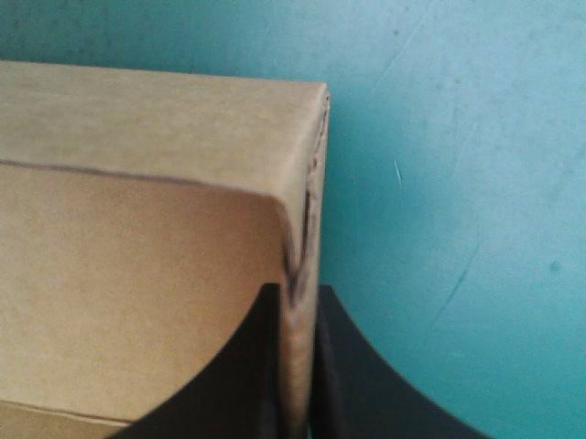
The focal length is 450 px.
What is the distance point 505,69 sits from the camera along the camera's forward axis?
0.580 feet

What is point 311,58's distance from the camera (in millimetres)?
187

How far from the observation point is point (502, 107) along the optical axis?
0.180 meters

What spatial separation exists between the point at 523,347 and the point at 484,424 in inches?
1.64

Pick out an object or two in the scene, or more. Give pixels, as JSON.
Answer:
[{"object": "brown box", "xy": [138, 273]}]

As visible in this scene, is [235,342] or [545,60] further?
[545,60]

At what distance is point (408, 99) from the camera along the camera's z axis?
0.184 m

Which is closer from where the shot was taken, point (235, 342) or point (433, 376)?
point (235, 342)

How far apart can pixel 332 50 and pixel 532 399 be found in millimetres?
174

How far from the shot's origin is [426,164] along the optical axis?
0.617 feet

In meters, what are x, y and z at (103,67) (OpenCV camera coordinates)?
(-0.079, -0.056, 0.193)

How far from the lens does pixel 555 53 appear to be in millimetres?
173

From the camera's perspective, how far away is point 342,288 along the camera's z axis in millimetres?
204

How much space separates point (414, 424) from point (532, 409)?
177 millimetres

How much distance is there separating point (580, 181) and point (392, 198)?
7.3 cm

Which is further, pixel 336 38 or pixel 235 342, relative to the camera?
pixel 336 38

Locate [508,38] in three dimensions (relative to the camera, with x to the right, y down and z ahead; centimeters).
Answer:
(8.3, -6.1, 17.5)

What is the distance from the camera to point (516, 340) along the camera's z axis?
0.645ft
